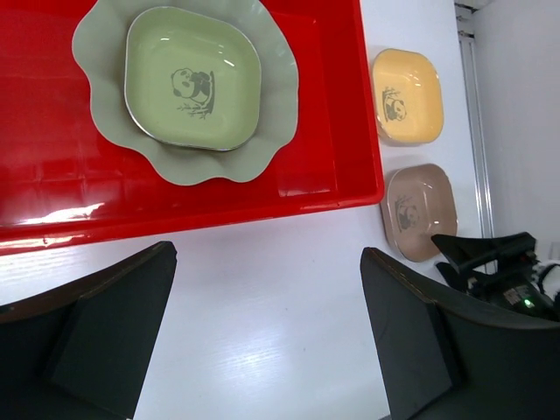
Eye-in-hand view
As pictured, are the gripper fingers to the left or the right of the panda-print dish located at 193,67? Right.
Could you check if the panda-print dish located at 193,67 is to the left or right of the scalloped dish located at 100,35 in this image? Right.
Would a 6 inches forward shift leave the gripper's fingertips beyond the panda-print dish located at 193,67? No.
